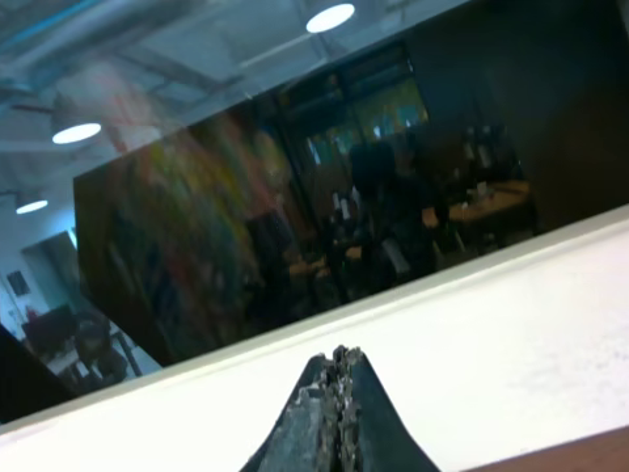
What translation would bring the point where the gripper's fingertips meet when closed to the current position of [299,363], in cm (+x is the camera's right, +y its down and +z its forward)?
(-3.1, 21.1, 72.6)

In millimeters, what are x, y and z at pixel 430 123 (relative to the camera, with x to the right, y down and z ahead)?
(231, -223, 837)

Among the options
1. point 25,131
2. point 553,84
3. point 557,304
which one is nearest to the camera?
point 557,304

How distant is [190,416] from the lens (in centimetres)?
87.3

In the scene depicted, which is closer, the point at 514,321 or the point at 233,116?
the point at 514,321

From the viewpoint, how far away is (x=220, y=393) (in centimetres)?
85.5

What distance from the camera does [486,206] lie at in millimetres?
842

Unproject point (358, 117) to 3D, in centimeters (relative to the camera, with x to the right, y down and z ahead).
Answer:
(9.0, -24.0, 85.6)

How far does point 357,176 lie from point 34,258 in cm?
72.0

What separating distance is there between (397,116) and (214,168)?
39.3 centimetres

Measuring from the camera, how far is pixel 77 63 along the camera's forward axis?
869mm

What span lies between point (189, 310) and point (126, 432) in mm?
281

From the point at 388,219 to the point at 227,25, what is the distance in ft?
1.656

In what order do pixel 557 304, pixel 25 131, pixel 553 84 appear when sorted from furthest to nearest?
1. pixel 25 131
2. pixel 553 84
3. pixel 557 304

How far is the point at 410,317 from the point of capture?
77.5 cm

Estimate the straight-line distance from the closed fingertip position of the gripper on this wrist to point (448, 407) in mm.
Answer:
796

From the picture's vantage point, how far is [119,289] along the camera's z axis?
94.1 cm

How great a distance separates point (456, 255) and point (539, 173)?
224 mm

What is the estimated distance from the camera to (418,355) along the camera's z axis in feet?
2.574

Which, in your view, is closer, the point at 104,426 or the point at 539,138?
the point at 539,138

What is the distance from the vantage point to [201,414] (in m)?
0.869

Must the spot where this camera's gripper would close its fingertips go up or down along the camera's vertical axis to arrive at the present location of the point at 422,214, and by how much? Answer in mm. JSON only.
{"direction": "up", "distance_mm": 79}

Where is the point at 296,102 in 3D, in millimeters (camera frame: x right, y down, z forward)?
(-35, -271, 865)

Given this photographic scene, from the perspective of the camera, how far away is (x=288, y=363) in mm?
824

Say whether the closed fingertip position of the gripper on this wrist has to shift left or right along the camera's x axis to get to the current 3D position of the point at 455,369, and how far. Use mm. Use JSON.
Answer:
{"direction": "right", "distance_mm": 259}

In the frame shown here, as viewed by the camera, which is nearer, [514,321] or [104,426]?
[514,321]

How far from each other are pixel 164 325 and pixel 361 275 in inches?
17.54
